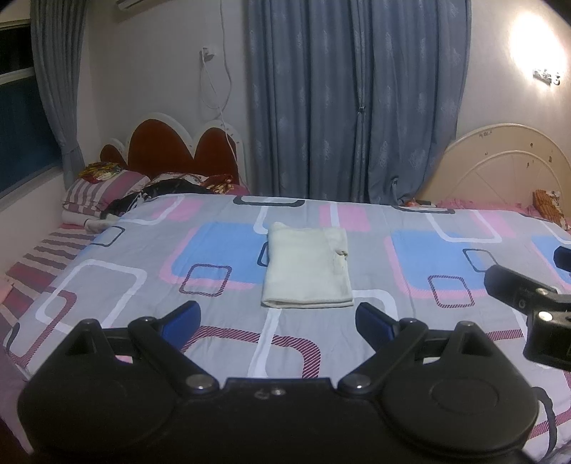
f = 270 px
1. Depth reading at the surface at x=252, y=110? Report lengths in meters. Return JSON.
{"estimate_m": 1.61}
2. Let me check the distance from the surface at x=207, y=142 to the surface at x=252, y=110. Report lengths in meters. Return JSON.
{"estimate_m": 0.38}
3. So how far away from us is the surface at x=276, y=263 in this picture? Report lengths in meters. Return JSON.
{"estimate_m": 0.59}
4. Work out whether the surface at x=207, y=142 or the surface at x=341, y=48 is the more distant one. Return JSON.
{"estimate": "surface at x=207, y=142"}
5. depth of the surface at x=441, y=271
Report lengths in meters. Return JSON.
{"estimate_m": 0.57}
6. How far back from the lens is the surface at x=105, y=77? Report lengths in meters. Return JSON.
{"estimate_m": 1.58}
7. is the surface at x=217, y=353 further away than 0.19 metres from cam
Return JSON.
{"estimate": true}
